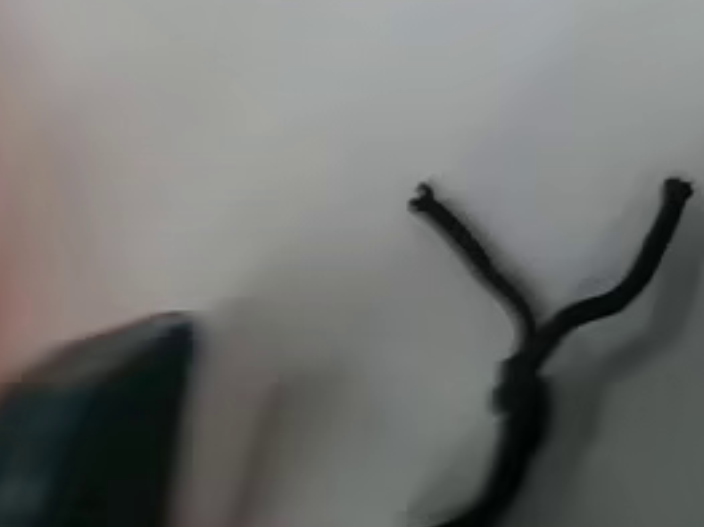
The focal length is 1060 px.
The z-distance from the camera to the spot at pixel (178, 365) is 10.0 cm.
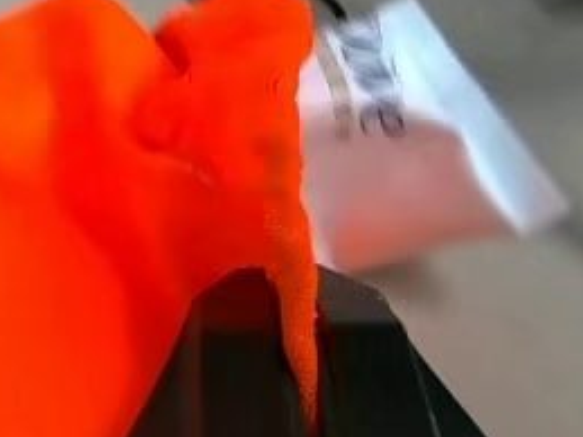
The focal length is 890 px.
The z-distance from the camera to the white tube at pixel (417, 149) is 13.0 cm.
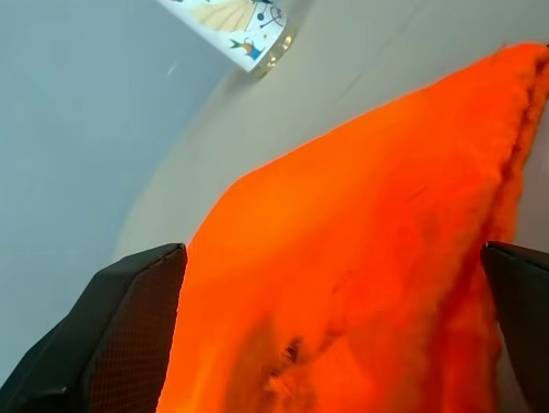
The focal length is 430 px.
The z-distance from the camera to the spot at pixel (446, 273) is 9.7 cm.
